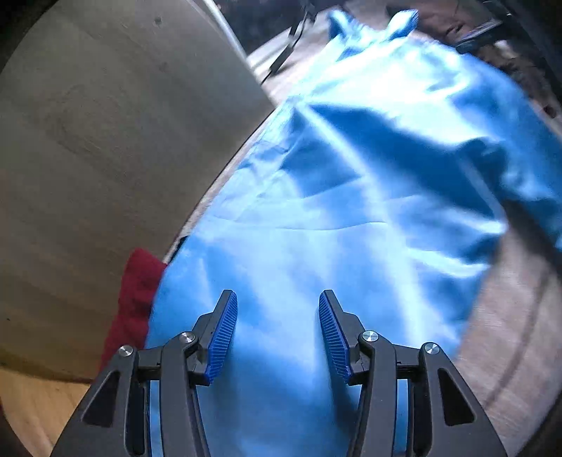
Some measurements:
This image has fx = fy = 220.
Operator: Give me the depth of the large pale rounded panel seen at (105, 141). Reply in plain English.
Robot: Measured from the camera, the large pale rounded panel seen at (105, 141) is 160 mm away.
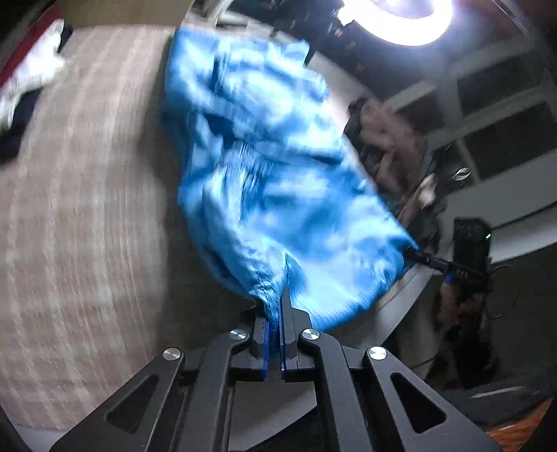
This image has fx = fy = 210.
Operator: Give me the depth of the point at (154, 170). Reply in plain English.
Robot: Measured from the camera, the point at (154, 170) is 186 mm away.
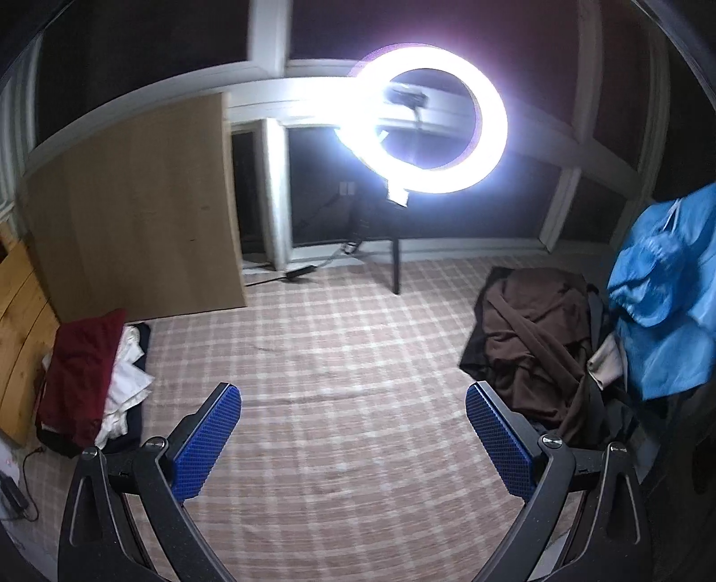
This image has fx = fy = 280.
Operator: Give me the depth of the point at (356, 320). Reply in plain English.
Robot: Measured from the camera, the point at (356, 320) is 530 mm away.
